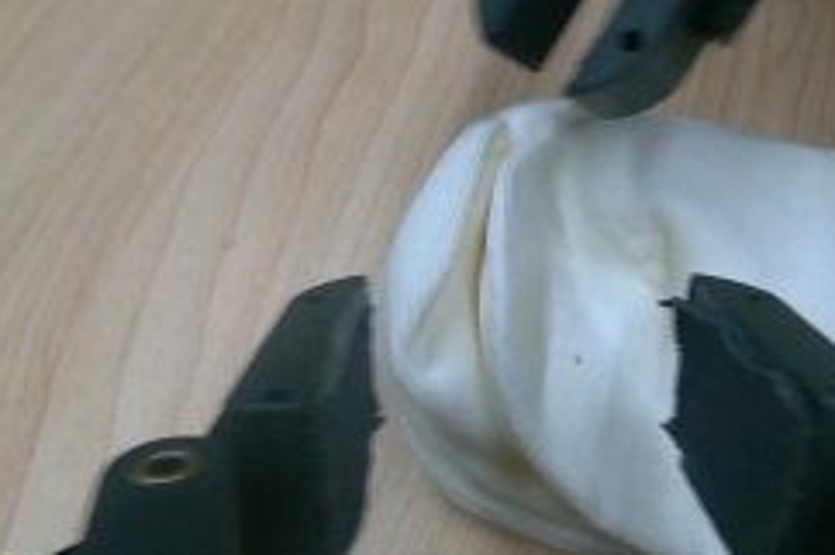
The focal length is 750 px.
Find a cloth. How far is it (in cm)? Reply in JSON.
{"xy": [567, 284], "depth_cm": 11.5}
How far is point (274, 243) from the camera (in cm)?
17.6
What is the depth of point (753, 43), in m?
0.195
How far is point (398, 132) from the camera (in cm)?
19.1
